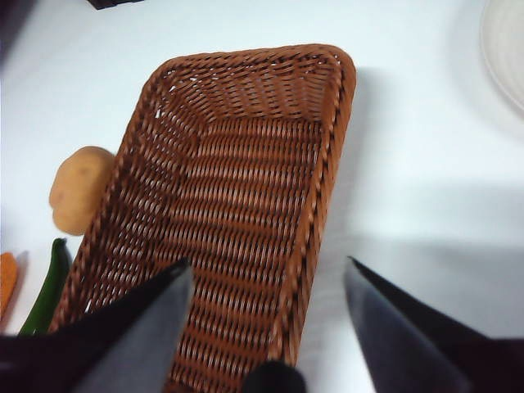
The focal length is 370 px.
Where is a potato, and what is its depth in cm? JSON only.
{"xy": [83, 176], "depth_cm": 34.8}
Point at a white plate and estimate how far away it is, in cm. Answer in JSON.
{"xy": [503, 20], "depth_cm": 27.4}
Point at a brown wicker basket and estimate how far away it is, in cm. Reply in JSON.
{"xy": [228, 155], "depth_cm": 34.2}
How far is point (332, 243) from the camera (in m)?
0.286
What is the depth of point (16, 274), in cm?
42.1
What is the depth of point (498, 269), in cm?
23.6
